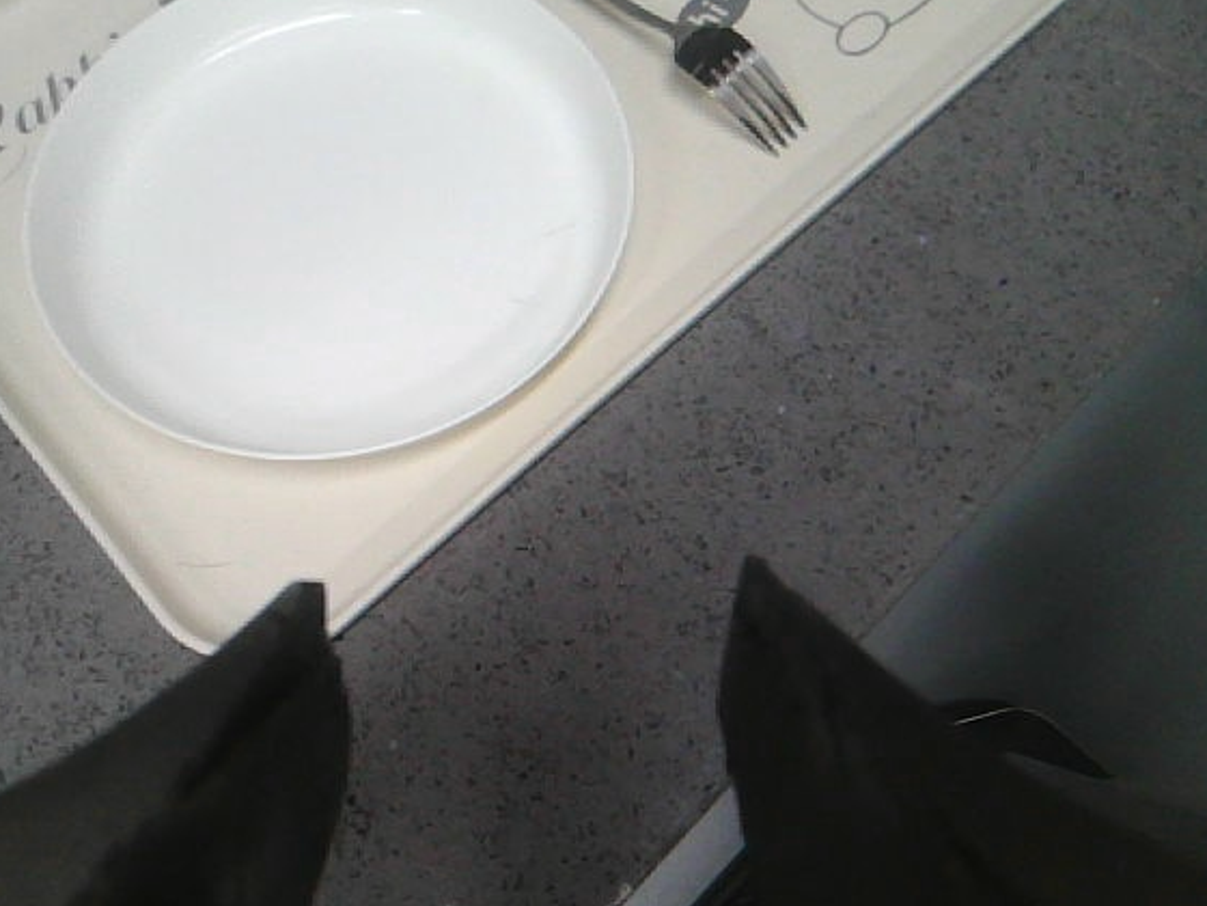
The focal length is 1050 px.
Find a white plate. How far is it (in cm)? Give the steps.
Pixel: (333, 195)
Edges: (29, 204), (630, 204)
Apparent size = 630 - 29 = 601 px
Actual size ≈ 18.3 cm
Depth = focal length · actual size / apparent size = 1050 · 18.3 / 601 = 32.0 cm
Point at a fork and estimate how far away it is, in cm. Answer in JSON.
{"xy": [736, 74], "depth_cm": 33.7}
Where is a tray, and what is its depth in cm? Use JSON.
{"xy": [873, 42], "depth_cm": 35.7}
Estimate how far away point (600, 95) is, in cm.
33.4
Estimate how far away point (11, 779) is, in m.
0.27
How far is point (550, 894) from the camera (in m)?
0.26
